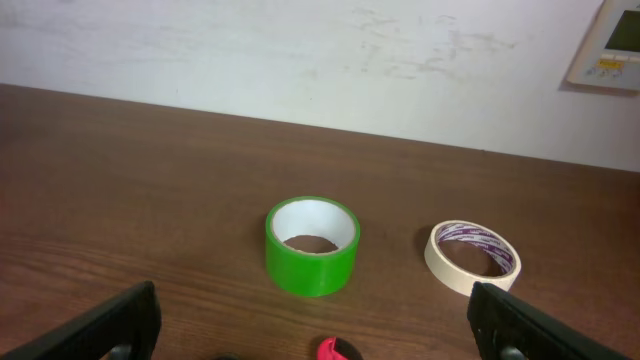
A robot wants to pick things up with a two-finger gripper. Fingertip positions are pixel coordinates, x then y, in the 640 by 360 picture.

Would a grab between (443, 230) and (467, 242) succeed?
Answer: No

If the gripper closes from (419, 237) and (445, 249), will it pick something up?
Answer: Yes

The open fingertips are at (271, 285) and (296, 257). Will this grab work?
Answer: Yes

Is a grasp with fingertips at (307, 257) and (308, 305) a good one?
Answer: Yes

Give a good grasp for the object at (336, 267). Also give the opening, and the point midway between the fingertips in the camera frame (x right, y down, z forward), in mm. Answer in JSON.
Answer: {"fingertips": [[331, 249], [365, 253]], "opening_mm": 34, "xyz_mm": [31, 71, 321]}

